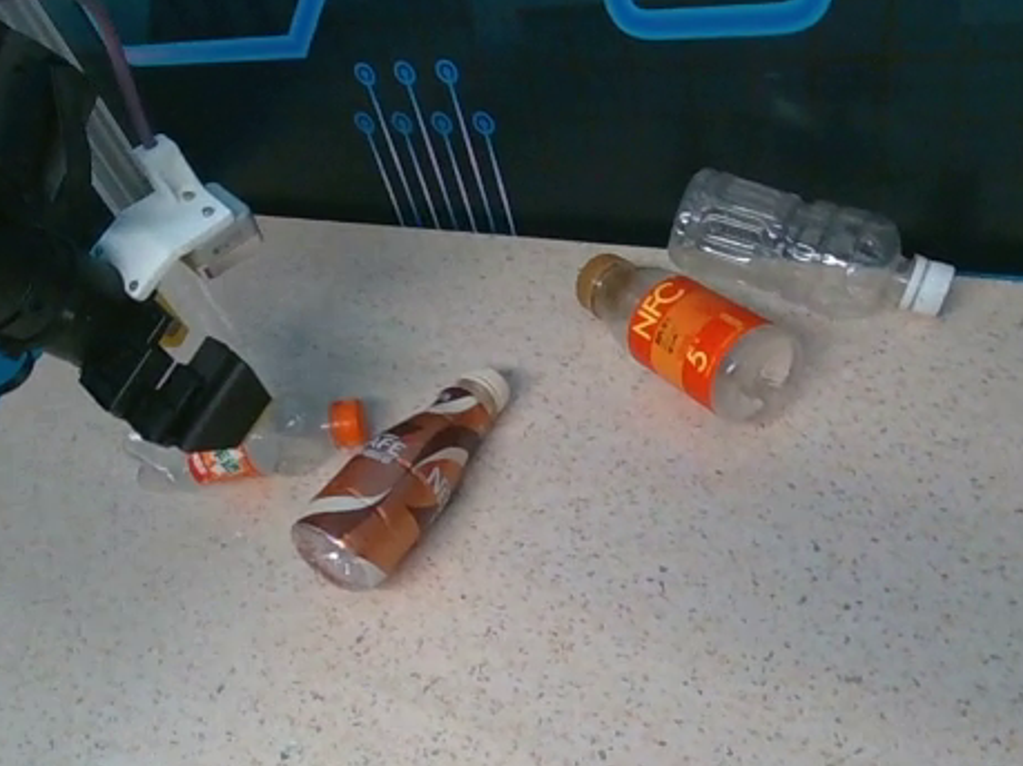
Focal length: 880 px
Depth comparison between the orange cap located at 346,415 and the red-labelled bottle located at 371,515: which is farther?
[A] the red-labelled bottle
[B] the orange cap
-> B
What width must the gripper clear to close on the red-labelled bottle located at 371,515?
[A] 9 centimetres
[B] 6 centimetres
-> B
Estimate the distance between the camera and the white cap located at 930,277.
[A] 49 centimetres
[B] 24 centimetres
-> A
